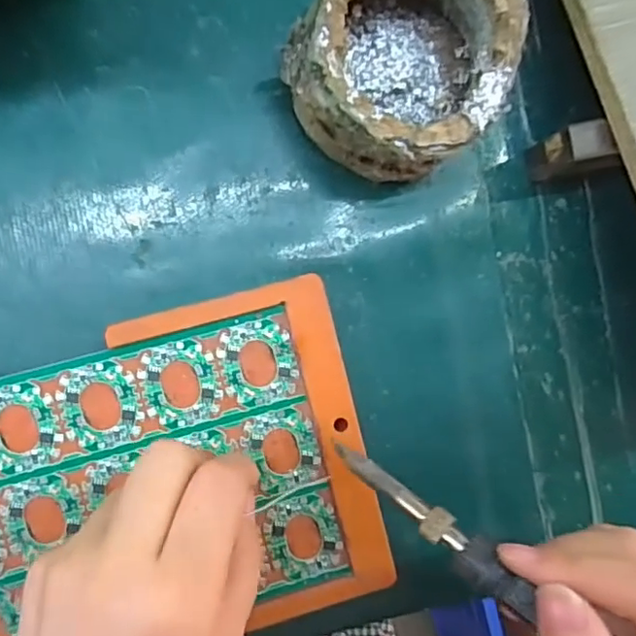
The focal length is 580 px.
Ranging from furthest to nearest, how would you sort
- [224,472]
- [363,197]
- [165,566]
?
[363,197], [224,472], [165,566]

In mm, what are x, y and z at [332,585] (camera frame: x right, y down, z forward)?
(5, 119, 249)

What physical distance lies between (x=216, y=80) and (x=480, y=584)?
227 mm

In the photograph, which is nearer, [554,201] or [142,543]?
[142,543]

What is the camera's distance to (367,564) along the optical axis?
9.82 inches

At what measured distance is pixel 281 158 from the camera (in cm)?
26.8

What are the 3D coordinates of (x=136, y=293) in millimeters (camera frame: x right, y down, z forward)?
(-80, -10, 246)

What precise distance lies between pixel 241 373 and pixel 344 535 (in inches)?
3.33

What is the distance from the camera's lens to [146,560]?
0.155m

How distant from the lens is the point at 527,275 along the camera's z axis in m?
0.293

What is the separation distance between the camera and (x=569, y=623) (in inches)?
6.98

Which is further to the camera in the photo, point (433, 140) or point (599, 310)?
point (599, 310)

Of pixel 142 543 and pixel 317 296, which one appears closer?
pixel 142 543

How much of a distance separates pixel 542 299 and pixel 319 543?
0.155 m

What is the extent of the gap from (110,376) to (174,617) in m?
0.112

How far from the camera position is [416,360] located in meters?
0.280

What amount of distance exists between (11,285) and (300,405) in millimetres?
133

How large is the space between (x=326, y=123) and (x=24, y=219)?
0.431 feet

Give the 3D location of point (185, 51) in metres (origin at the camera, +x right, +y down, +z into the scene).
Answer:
(-0.059, -0.113, 0.260)

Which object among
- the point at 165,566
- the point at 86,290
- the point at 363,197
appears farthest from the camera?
the point at 363,197

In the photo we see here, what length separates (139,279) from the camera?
0.812 ft

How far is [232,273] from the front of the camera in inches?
10.23

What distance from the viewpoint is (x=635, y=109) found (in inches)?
10.40
